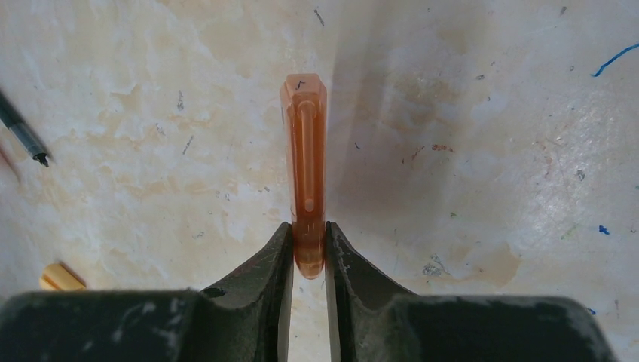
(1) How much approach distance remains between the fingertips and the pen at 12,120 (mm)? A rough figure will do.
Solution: 115 millimetres.
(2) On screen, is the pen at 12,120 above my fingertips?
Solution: Yes.
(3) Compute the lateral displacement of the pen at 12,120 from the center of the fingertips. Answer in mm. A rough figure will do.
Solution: Left: 230 millimetres.
